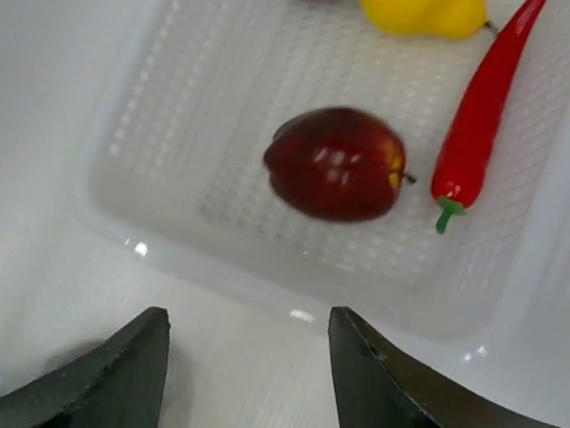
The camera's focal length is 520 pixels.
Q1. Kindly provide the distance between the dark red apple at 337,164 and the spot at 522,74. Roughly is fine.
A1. That's roughly 16 cm.

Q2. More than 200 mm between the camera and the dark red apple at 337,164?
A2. yes

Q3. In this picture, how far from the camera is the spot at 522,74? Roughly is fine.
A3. It's about 37 cm away.

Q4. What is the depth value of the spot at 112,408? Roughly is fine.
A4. Its depth is about 9 cm.

